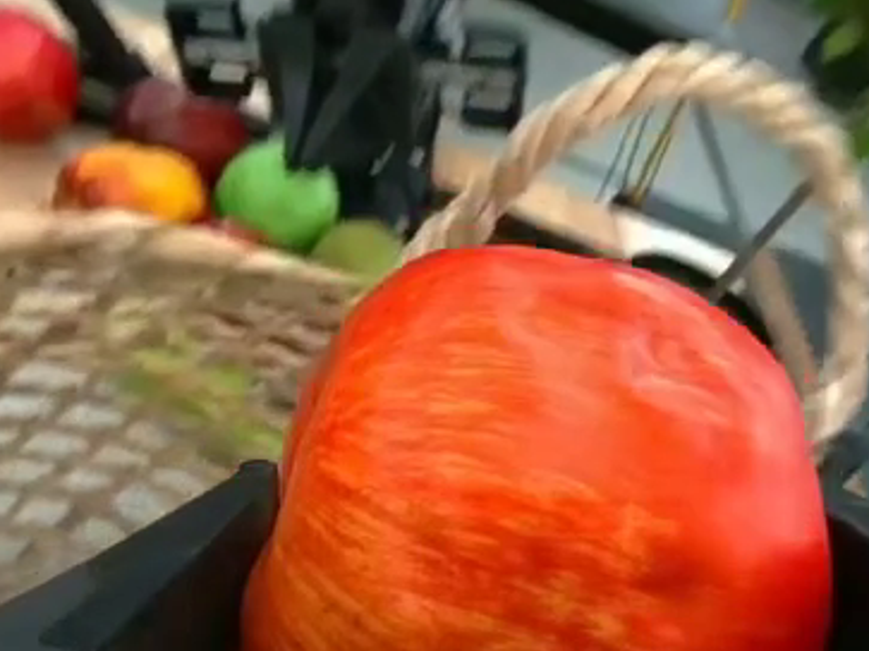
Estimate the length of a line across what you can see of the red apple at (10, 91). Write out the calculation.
Actual span ≈ 8.4 cm
Endpoints: (10, 8), (10, 140)
Span in pixels = 140 − 8 = 132 px
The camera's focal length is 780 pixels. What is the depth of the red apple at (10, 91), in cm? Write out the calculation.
Depth = focal length × actual span / span in pixels = 780 × 8.4 / 132 = 49.6 cm
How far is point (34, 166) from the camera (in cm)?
52.4
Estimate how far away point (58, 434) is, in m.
0.302
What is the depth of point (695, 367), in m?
0.084
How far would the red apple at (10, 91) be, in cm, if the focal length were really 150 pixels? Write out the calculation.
Depth = focal length × actual span / span in pixels = 150 × 8.4 / 132 = 9.5 cm
